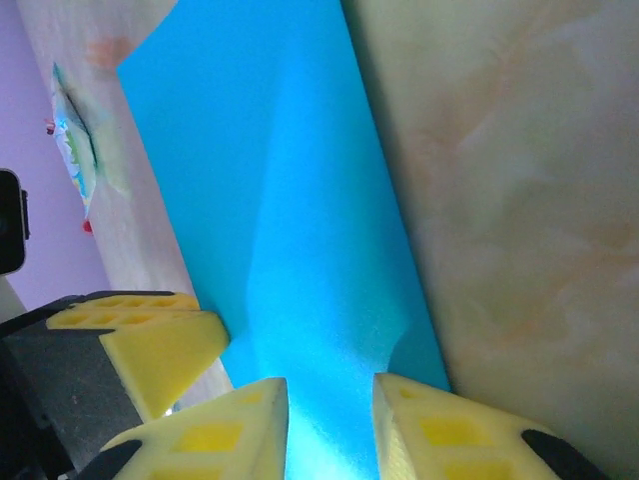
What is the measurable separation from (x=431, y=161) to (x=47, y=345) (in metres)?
0.133

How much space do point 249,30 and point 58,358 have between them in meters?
0.118

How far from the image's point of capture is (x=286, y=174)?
9.9 cm

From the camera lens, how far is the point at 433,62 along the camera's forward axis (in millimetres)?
65

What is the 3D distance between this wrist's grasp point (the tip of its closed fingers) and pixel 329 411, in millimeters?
29

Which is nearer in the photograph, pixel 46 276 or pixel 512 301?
pixel 512 301

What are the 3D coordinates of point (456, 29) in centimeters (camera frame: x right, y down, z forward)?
(2.1, -3.3, 6.0)

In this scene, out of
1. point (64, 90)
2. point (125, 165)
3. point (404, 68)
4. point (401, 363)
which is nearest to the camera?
point (404, 68)

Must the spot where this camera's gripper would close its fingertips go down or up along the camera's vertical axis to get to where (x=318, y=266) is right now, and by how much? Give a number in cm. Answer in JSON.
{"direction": "up", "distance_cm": 3.0}

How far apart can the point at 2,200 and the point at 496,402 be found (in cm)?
18.9

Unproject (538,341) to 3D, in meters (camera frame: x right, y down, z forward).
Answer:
(0.036, 0.017, 0.064)

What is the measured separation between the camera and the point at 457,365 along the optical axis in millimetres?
79

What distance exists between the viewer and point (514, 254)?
6.3 cm

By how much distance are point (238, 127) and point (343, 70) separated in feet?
0.129

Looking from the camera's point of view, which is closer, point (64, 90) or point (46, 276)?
point (64, 90)

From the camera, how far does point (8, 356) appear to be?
0.132 m

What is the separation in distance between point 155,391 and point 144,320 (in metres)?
0.027

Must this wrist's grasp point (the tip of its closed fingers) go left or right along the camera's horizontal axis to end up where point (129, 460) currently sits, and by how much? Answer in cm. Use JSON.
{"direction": "left", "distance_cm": 3.1}

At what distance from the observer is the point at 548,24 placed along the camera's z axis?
51 millimetres

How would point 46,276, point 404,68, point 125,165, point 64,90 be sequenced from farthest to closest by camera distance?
point 46,276 → point 64,90 → point 125,165 → point 404,68

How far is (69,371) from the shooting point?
12.7cm

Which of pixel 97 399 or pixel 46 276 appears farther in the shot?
pixel 46 276

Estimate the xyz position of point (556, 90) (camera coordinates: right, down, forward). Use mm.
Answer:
(32, -20, 52)

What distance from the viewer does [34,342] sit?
127 mm

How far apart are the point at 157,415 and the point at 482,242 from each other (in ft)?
0.387

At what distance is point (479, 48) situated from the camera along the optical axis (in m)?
0.059

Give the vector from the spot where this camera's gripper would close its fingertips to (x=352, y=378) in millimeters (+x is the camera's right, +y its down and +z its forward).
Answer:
(7, 1, 12)
